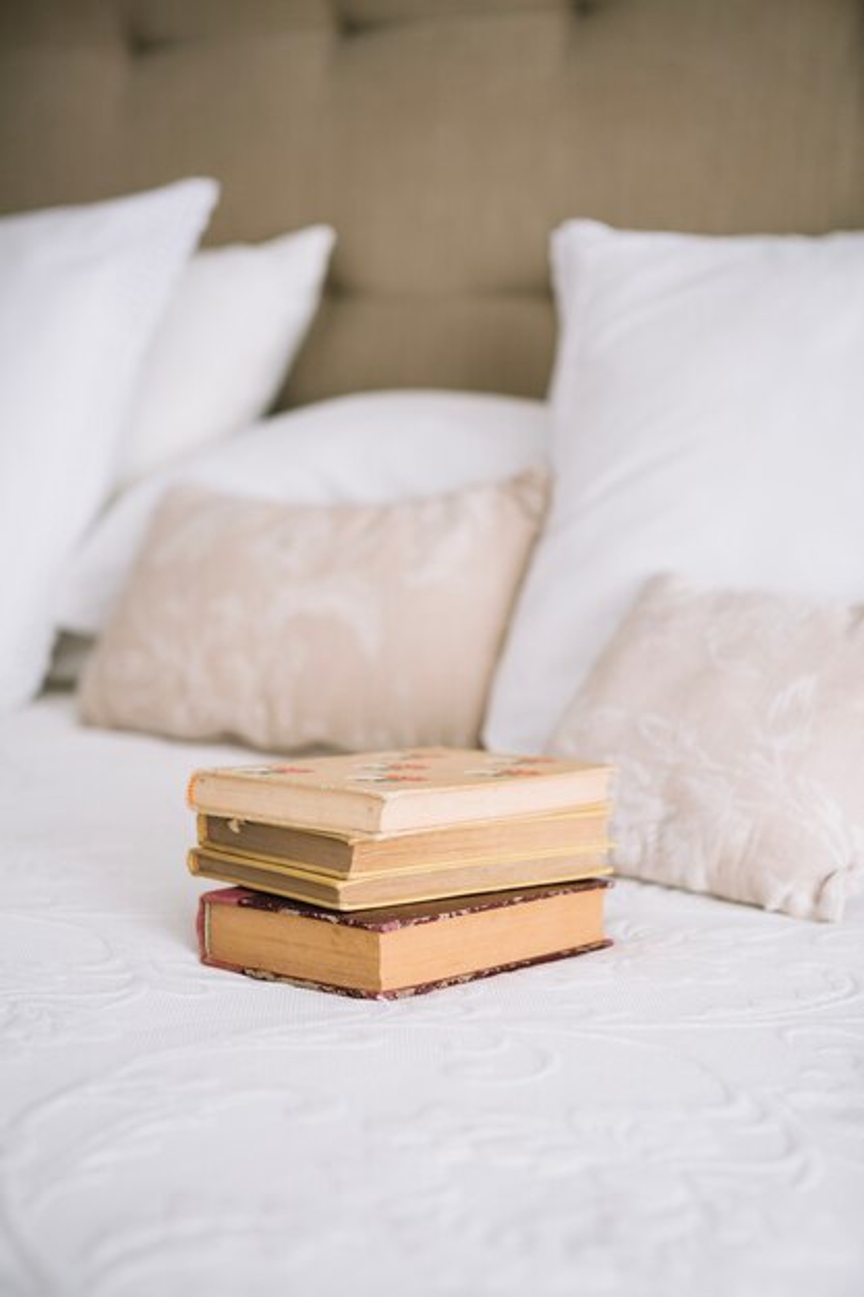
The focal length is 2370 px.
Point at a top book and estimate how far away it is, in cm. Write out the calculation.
Pixel: (396, 790)
Edge pixels: (189, 798), (608, 782)
Size in the image = sqrt((608 - 189)^2 + (798 - 782)^2) = 419 px
True size: about 22.1 cm
Distance = focal length * true size / size in the image = 2370 * 22.1 / 419 = 125.0 cm
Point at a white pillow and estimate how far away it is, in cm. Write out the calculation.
Pixel: (320, 471)
Edge pixels: (67, 570), (543, 405)
Size in the image = sqrt((543 - 67)^2 + (570 - 405)^2) = 504 px
True size: about 43.4 cm
Distance = focal length * true size / size in the image = 2370 * 43.4 / 504 = 204.1 cm
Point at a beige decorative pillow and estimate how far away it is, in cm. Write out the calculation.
Pixel: (318, 620)
Edge pixels: (90, 666), (521, 579)
Size in the image = sqrt((521 - 90)^2 + (666 - 579)^2) = 440 px
True size: about 33.9 cm
Distance = focal length * true size / size in the image = 2370 * 33.9 / 440 = 182.6 cm
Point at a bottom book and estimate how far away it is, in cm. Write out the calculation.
Pixel: (398, 937)
Edge pixels: (204, 945), (601, 929)
Size in the image = sqrt((601 - 204)^2 + (945 - 929)^2) = 397 px
True size: about 20.7 cm
Distance = focal length * true size / size in the image = 2370 * 20.7 / 397 = 123.6 cm
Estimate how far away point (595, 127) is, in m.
2.145
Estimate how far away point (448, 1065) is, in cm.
109.6
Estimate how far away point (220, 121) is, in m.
2.410
